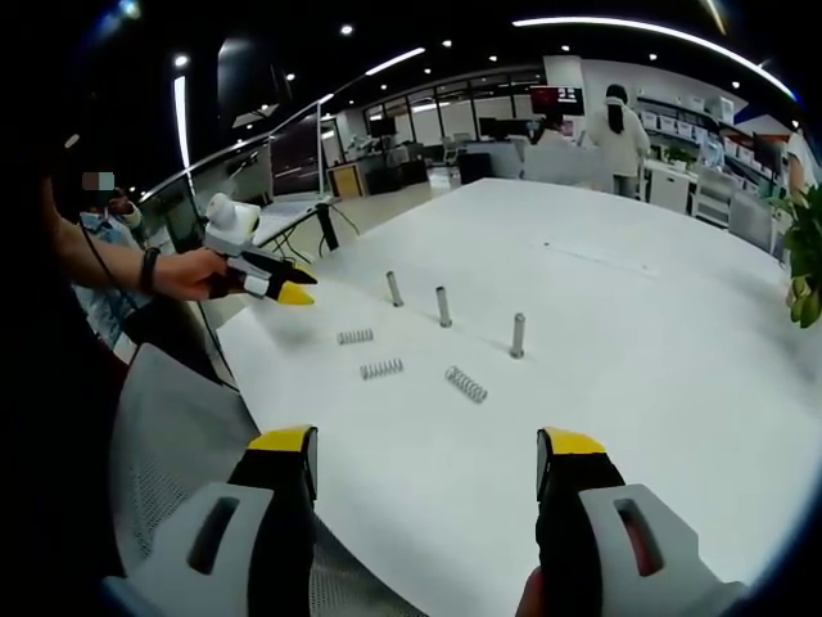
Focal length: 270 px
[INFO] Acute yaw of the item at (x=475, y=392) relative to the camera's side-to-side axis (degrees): 55
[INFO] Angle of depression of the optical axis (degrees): 35
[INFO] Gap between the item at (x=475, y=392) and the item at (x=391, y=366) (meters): 0.058
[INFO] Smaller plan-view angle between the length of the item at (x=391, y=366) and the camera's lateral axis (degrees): 8
